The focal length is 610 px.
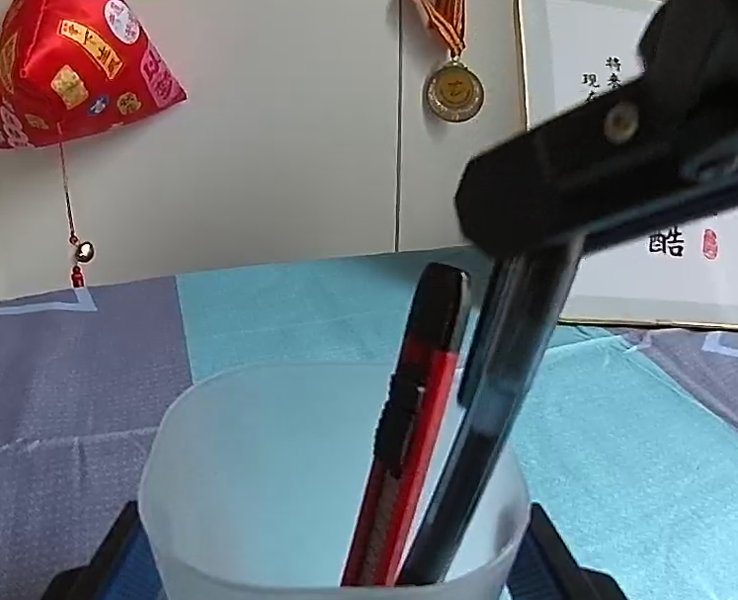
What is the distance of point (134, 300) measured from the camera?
0.397 m

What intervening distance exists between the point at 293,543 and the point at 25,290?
585 millimetres

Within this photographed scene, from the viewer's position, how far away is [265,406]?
0.445 feet

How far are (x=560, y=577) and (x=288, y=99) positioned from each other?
0.590 metres

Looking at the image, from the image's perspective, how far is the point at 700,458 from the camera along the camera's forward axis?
253mm

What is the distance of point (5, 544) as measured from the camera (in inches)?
7.45

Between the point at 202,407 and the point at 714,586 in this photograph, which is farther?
the point at 714,586

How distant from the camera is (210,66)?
0.569 meters

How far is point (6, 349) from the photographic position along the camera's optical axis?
0.330m

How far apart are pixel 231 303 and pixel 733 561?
1.067 ft

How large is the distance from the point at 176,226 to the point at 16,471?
429 mm

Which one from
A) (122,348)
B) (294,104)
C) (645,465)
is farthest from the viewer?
(294,104)

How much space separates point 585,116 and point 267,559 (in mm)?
130

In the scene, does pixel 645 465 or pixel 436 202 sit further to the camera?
pixel 436 202

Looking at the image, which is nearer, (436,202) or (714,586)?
(714,586)

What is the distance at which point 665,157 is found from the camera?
7.1 centimetres

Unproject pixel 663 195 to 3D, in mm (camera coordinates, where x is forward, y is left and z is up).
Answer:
(76, -40, 15)

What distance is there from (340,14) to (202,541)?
58.0cm

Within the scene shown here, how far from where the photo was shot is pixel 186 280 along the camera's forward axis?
0.430 metres

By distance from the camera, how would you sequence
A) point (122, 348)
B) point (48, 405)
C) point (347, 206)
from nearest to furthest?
point (48, 405)
point (122, 348)
point (347, 206)

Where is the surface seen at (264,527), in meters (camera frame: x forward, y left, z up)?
(0.143, 0.026, -0.057)

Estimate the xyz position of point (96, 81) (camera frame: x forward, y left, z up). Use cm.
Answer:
(44.2, 22.1, 18.5)

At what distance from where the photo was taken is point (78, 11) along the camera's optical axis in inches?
16.43
